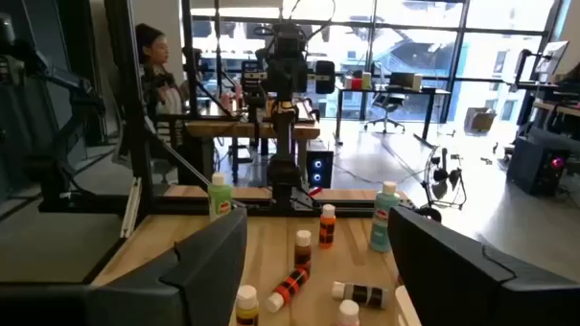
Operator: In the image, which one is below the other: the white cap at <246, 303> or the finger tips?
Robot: The white cap at <246, 303>
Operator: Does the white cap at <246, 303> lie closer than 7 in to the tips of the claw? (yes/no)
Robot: No
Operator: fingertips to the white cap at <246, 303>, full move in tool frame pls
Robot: Left: 3.1 in; down: 10.9 in; forward: 9.8 in
